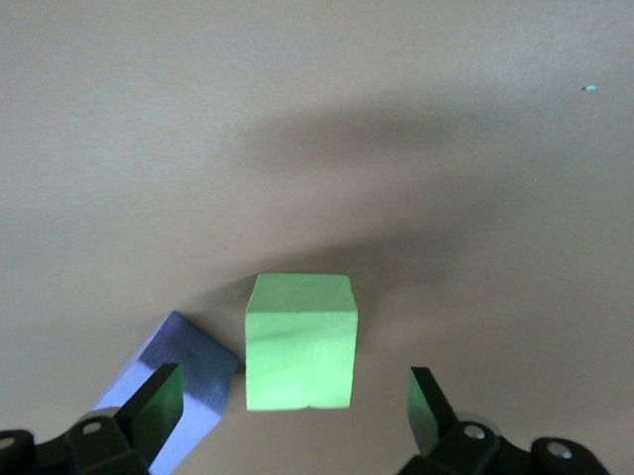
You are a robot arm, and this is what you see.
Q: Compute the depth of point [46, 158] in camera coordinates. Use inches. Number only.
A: 9.1
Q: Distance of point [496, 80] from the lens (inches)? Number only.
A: 9.1
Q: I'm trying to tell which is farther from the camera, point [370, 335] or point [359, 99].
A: point [370, 335]
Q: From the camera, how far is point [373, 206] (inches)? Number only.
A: 9.8
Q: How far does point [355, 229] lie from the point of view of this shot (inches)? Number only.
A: 9.9
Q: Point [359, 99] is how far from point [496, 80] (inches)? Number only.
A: 3.3
